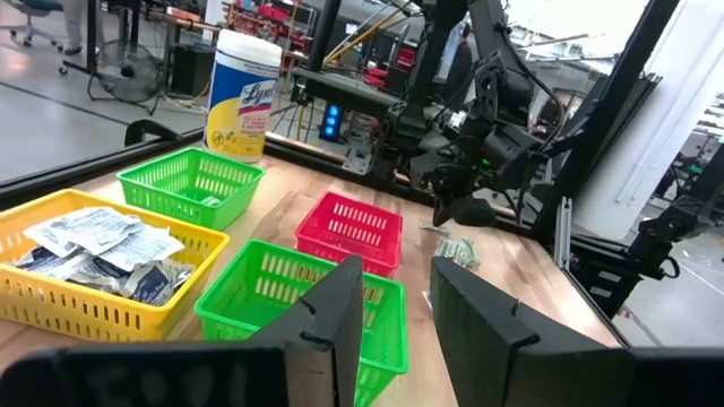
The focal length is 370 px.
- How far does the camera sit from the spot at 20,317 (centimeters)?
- About 25.8 cm
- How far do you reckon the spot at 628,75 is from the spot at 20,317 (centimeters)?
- About 90.4 cm
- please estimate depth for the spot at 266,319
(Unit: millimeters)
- About 345 mm
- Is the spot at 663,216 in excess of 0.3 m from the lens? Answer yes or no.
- Yes
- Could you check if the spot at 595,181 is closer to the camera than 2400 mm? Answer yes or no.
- No
